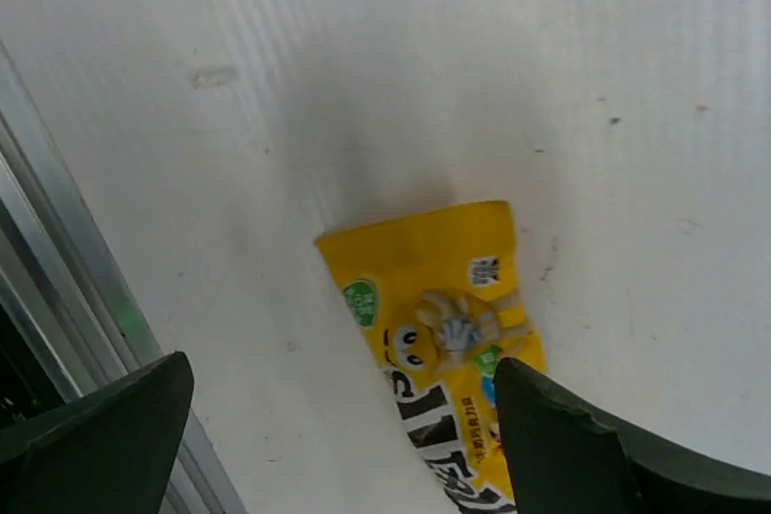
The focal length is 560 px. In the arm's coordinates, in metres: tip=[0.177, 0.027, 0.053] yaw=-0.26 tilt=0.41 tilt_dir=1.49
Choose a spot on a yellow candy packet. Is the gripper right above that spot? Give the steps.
Yellow candy packet: at (429, 284)
Spot straight below the gripper: (352, 314)
Error right in the picture ~ 0.024 m
Error up in the picture ~ 0.016 m
Picture right, in the arm's axes = (cos(yaw), sin(yaw)) = (cos(-0.26), sin(-0.26)) = (0.966, -0.257)
Picture up, in the arm's axes = (-sin(yaw), cos(yaw)) = (0.257, 0.966)
Move = error right * picture right + error up * picture up = 0.024 * (0.966, -0.257) + 0.016 * (0.257, 0.966) = (0.027, 0.009) m
New position = tip + move = (0.177, 0.027) + (0.027, 0.009) = (0.204, 0.036) m
Length of the move = sqrt(0.027**2 + 0.009**2) = 0.028 m
Lined up (within 0.02 m)? 0.028 >= 0.02, so no
